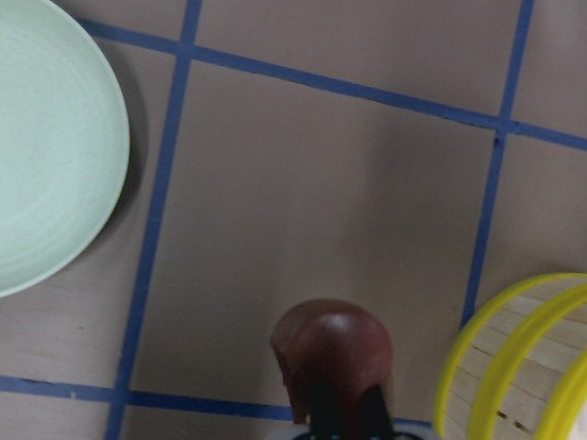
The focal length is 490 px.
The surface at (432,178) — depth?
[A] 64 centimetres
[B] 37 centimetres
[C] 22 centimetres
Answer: [B] 37 centimetres
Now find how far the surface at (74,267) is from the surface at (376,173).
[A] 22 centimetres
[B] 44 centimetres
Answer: [A] 22 centimetres
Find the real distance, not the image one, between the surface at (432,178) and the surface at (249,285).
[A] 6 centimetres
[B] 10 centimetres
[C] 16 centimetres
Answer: [C] 16 centimetres
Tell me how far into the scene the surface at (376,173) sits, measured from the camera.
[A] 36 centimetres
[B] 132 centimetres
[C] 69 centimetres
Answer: [A] 36 centimetres
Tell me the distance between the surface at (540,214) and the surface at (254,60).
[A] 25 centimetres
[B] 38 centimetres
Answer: [A] 25 centimetres
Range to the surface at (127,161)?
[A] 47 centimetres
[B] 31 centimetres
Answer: [B] 31 centimetres
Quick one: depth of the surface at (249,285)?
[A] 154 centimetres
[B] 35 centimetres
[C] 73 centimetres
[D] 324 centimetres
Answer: [B] 35 centimetres
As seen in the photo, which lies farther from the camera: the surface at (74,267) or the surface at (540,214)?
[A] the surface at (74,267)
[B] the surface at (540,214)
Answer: [B] the surface at (540,214)
